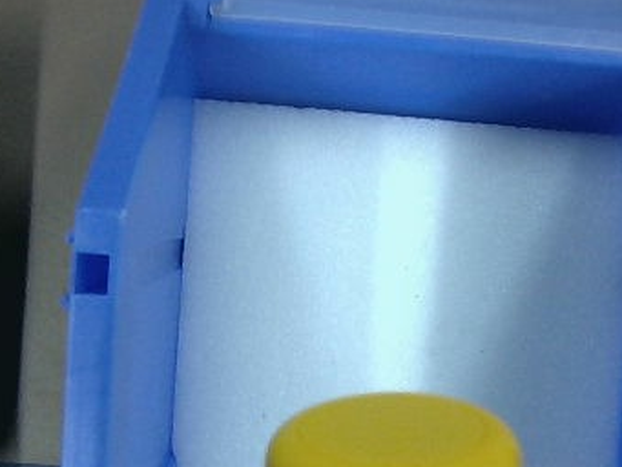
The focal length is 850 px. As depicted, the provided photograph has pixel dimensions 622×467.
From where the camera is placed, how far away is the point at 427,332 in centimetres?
32.3

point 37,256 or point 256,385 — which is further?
point 37,256

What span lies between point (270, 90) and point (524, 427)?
0.527ft

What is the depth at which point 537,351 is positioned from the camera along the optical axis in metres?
0.323

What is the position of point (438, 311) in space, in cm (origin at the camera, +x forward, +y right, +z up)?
(32.3, 4.9, -3.0)

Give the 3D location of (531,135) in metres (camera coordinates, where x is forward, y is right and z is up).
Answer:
(0.324, 0.084, 0.037)

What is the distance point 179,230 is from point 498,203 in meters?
0.121

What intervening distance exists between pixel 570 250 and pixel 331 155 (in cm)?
9.9

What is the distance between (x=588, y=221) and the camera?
323mm

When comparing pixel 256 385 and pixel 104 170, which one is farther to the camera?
pixel 256 385

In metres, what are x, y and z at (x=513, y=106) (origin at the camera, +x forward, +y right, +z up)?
(0.312, 0.075, 0.047)

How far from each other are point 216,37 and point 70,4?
0.316 feet

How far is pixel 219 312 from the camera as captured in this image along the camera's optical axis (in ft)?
1.054

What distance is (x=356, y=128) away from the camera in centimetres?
32.2

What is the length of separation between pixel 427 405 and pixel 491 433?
0.015 m

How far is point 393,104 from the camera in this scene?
1.039 ft

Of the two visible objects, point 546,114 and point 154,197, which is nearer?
point 154,197

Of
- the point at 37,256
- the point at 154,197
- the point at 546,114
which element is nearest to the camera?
the point at 154,197

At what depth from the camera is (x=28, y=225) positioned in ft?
1.156

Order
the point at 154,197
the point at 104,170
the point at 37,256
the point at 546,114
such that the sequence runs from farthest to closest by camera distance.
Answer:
1. the point at 37,256
2. the point at 546,114
3. the point at 154,197
4. the point at 104,170

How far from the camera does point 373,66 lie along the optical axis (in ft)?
0.973

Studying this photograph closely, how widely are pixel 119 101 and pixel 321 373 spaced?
0.438 feet

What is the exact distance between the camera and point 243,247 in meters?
0.321
